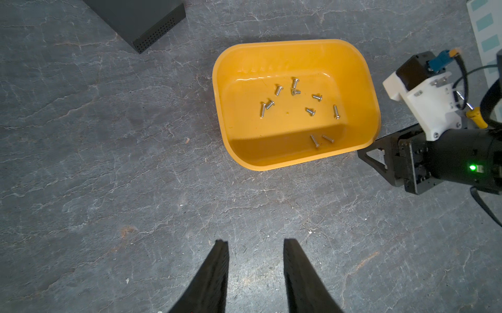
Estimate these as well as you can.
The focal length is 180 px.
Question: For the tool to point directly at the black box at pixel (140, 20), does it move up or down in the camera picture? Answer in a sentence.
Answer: As shown by the wrist cam, the gripper reaches the black box at pixel (140, 20) in aim by moving up.

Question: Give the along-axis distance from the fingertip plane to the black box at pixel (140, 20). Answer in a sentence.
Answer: Measured along the approach axis, the fingertips are short of the black box at pixel (140, 20) by 245 mm.

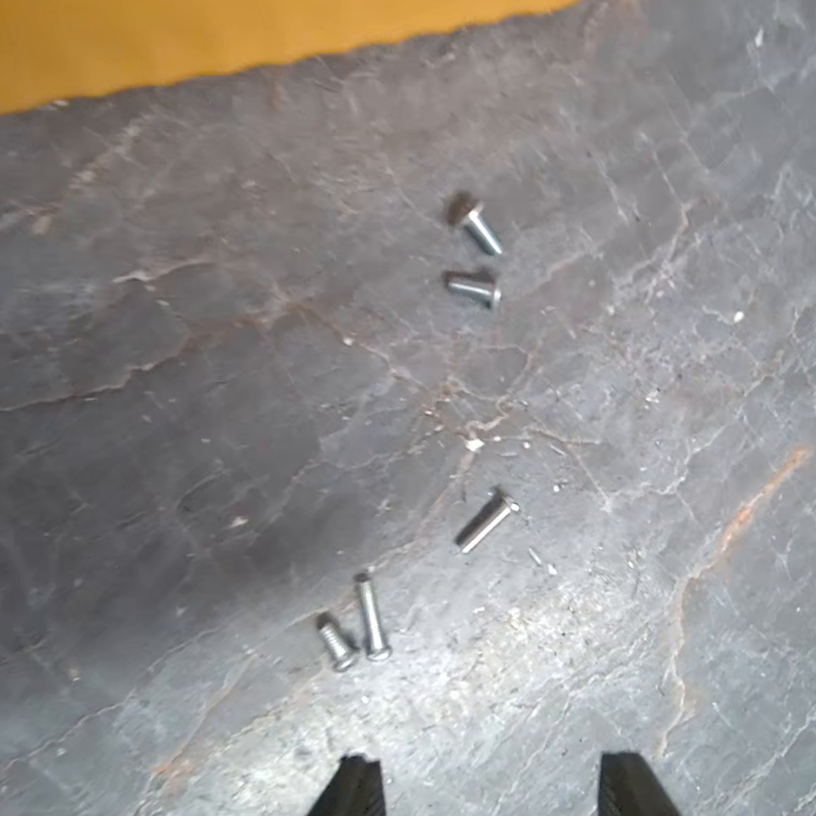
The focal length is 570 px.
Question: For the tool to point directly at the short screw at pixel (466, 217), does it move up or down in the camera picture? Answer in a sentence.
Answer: As shown by the wrist cam, the gripper reaches the short screw at pixel (466, 217) in aim by moving up.

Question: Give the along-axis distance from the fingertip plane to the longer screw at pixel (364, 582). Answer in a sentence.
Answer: Measured along the approach axis, the fingertips are short of the longer screw at pixel (364, 582) by 75 mm.

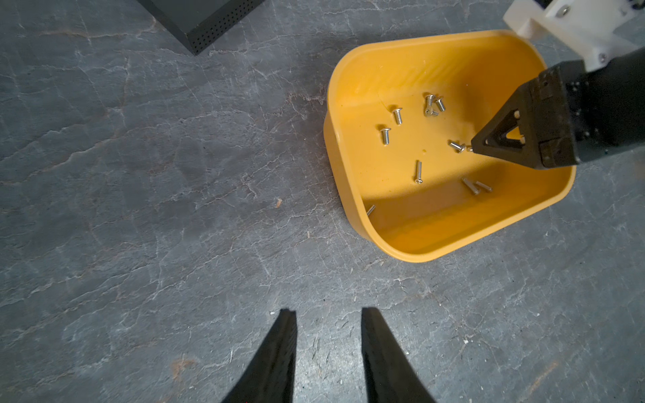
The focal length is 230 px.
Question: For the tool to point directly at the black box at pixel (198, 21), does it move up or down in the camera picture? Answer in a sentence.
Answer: As shown by the wrist cam, the gripper reaches the black box in aim by moving up.

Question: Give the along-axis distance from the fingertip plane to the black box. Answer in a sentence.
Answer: Measured along the approach axis, the fingertips are short of the black box by 164 mm.

